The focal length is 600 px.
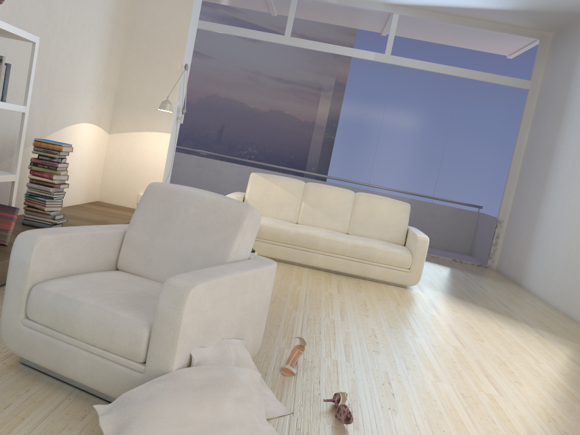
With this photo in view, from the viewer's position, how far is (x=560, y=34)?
336 inches

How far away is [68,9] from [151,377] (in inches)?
160

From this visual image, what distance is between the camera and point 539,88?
29.4 ft

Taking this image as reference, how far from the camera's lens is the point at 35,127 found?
16.6ft

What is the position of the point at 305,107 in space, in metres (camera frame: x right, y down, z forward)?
(0.40, -2.87, 15.70)

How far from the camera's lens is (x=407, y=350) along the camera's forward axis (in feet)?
13.2

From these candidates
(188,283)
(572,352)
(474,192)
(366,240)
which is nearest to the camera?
(188,283)

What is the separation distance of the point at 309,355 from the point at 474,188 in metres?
6.42

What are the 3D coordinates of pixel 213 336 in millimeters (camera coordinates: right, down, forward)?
(-319, 493, 2484)

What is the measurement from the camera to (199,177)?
10.5 meters

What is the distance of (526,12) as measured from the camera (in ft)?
26.7

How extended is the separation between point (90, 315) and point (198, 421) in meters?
0.64

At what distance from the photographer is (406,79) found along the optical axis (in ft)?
29.8

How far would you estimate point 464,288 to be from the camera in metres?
6.96

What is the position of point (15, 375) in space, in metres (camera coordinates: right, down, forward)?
(-1.14, 0.66, 2.46)

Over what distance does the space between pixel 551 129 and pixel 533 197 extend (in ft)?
3.07

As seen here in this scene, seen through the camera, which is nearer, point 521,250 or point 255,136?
point 521,250

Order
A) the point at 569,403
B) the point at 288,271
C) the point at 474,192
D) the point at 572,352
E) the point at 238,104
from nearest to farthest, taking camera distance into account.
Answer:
the point at 569,403 < the point at 572,352 < the point at 288,271 < the point at 474,192 < the point at 238,104

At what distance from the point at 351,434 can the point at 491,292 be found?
4.98 m

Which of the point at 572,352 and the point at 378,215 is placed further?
the point at 378,215

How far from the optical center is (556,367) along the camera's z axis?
4367 mm

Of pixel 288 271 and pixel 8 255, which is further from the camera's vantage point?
pixel 288 271

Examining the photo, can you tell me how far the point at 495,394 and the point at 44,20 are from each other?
171 inches
